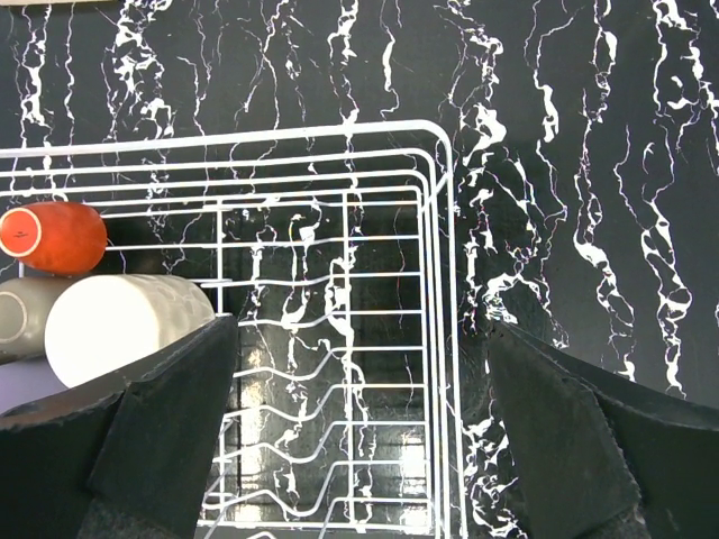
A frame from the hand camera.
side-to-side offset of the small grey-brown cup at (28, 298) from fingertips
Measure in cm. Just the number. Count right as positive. -25.6
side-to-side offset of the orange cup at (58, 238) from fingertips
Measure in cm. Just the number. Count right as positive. -23.8
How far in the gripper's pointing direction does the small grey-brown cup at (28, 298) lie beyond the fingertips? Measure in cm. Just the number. 12.2
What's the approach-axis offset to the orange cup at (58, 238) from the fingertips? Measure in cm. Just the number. 16.3
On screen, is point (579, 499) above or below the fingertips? below
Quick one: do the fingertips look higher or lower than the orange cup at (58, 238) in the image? lower
